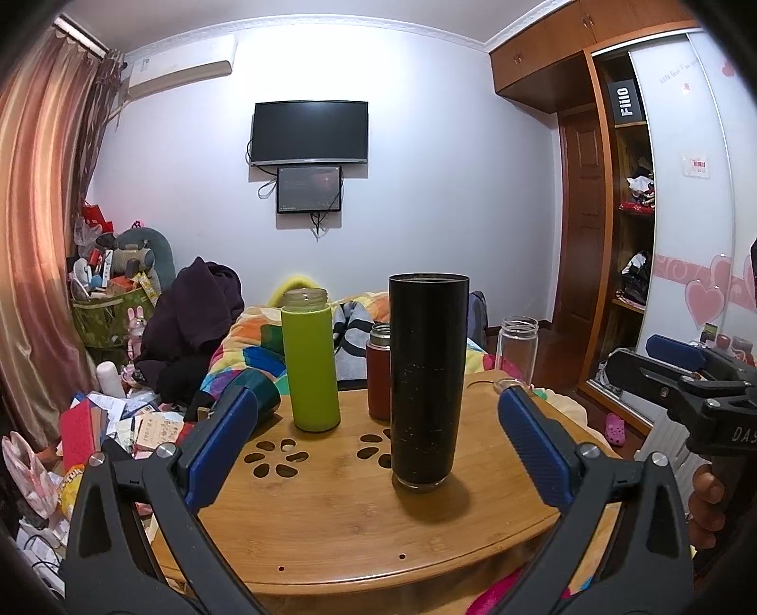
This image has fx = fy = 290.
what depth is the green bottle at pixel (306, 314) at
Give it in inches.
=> 12.5
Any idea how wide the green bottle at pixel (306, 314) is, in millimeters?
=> 59
